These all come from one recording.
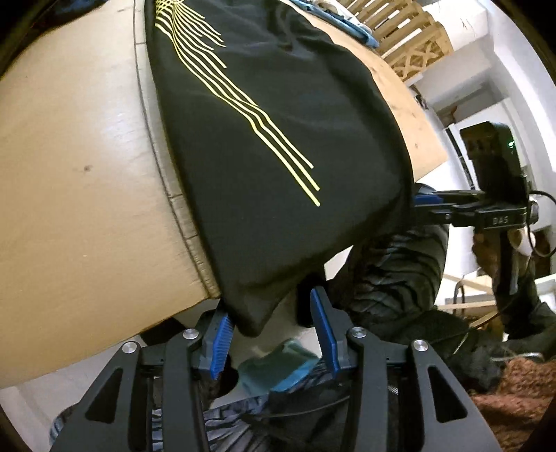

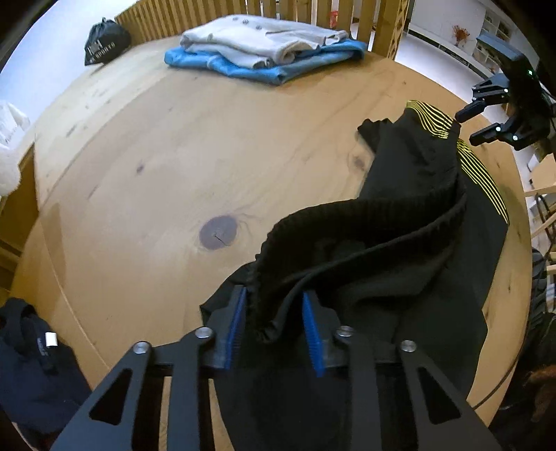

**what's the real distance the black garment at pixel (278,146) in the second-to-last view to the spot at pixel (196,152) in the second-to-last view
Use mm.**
about 46mm

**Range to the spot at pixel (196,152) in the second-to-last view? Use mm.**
about 92mm

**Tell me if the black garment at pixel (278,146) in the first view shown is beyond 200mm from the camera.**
no

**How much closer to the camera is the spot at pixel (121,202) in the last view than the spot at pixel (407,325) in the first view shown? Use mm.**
67mm

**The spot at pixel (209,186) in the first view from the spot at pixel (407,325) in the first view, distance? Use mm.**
about 313mm

